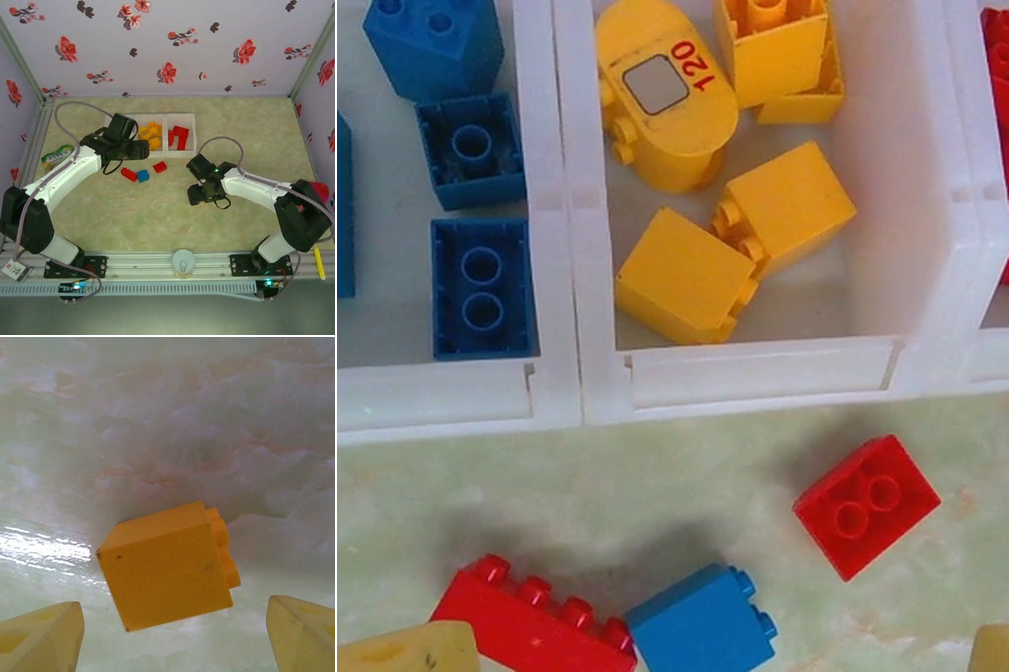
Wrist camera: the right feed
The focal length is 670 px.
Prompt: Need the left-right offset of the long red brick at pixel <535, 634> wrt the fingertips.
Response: left by 5.9 centimeters

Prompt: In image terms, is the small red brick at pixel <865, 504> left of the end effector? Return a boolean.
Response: false

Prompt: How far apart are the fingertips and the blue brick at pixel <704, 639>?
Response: 12.9 centimeters

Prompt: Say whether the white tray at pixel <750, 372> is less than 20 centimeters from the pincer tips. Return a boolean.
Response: true

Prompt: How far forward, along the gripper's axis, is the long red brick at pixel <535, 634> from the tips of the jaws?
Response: 7.7 centimeters

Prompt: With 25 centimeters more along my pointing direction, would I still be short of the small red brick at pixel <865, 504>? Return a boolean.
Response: false

